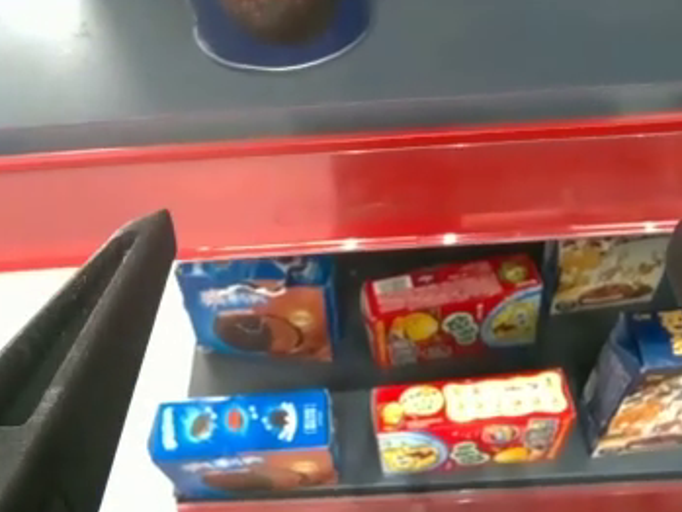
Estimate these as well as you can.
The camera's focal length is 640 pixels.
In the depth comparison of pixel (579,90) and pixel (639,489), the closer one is pixel (579,90).
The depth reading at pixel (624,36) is 22.0 centimetres.
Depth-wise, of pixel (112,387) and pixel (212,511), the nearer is pixel (112,387).
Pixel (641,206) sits 21.6 centimetres from the camera.
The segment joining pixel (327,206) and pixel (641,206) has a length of 10.8 centimetres.
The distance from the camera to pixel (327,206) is 22.0 centimetres.
